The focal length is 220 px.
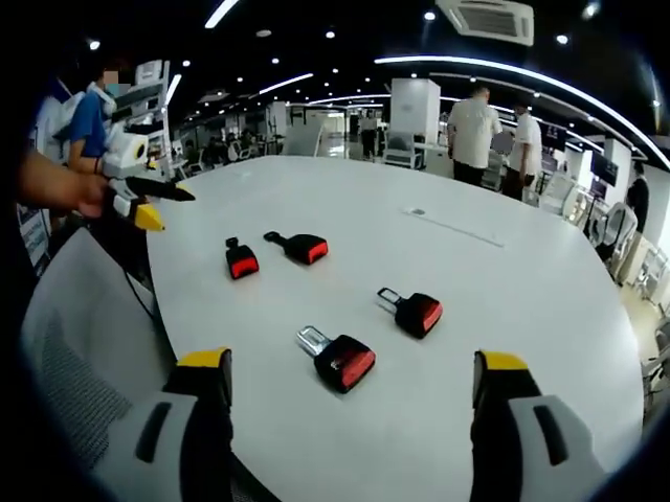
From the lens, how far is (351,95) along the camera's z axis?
5.504 m

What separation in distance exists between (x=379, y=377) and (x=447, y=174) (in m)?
3.318

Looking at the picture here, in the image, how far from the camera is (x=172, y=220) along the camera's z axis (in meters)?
0.580

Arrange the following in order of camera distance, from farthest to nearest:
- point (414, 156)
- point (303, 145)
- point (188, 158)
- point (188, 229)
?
point (188, 158)
point (414, 156)
point (303, 145)
point (188, 229)

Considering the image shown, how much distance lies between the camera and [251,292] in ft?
1.017

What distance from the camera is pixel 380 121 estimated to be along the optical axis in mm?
5333

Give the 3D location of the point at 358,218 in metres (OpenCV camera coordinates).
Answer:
(0.037, -0.093, 0.534)

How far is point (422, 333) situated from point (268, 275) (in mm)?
247

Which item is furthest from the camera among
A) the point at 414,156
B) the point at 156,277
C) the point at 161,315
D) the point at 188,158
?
the point at 188,158

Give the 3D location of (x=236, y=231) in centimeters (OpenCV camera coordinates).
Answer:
(-25.6, -5.9, 48.2)

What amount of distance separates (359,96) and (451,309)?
710.8 centimetres

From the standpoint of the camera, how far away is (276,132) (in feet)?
18.635

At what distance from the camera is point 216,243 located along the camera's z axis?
1.435ft

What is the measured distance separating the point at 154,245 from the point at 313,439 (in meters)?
0.608

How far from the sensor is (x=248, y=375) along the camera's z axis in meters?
0.198

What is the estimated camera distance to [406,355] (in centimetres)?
22.4

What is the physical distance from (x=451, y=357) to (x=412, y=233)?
0.985 feet

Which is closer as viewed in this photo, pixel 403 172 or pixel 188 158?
pixel 403 172

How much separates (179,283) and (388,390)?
0.375 metres

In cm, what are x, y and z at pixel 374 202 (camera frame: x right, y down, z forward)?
(8.9, -15.7, 62.8)

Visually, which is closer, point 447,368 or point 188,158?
point 447,368

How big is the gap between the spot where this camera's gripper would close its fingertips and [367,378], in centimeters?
10.2

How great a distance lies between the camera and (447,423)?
0.149 m

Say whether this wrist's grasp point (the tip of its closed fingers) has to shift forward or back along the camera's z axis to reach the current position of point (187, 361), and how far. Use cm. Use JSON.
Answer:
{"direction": "back", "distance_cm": 6.8}

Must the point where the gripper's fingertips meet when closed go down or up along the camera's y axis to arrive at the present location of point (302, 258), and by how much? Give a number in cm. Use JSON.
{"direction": "up", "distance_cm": 5.7}

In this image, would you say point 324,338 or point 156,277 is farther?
point 156,277

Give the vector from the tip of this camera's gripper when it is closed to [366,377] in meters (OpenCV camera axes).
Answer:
(0.020, 0.063, 0.078)
